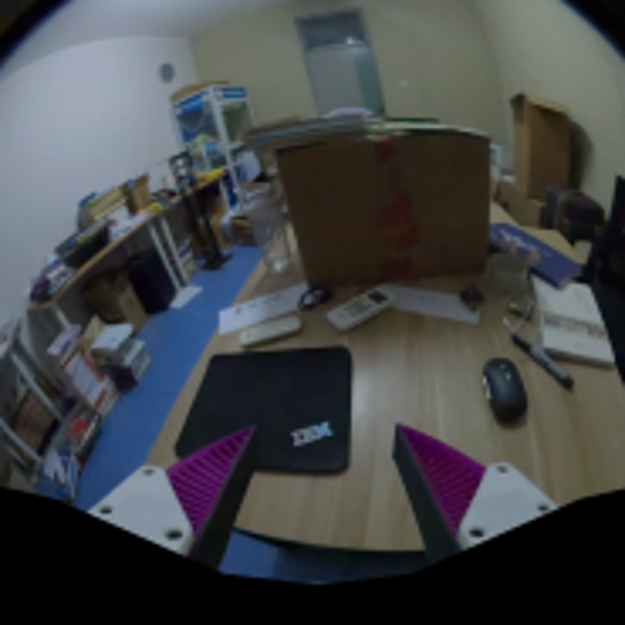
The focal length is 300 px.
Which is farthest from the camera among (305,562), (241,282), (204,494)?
(241,282)

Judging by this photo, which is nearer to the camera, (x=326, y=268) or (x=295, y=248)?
(x=326, y=268)

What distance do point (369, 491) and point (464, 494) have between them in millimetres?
260

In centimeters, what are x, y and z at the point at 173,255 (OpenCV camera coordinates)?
(-120.2, -50.1, 233.6)

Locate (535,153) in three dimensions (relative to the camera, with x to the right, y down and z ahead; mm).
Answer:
(1493, -1083, 1312)

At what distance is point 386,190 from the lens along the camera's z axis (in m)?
0.493

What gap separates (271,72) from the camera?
8.990 feet

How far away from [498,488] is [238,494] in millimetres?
104

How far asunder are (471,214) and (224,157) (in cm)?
310.3

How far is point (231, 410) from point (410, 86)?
3.686 metres

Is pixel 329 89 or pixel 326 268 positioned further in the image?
pixel 329 89

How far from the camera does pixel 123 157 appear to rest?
2046 millimetres

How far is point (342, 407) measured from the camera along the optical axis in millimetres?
392

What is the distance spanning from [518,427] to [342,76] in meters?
3.766

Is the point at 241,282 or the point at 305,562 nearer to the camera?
the point at 305,562

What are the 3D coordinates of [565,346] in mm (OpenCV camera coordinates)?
(421, 54, 350)

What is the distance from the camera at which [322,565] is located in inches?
27.68

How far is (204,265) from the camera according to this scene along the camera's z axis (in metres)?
2.672

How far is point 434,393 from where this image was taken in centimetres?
38.2

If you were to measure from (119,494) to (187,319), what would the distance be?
2068 mm

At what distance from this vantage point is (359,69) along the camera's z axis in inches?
99.51

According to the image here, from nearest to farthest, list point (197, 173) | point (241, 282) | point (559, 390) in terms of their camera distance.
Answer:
point (559, 390), point (241, 282), point (197, 173)

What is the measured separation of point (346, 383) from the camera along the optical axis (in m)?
0.425
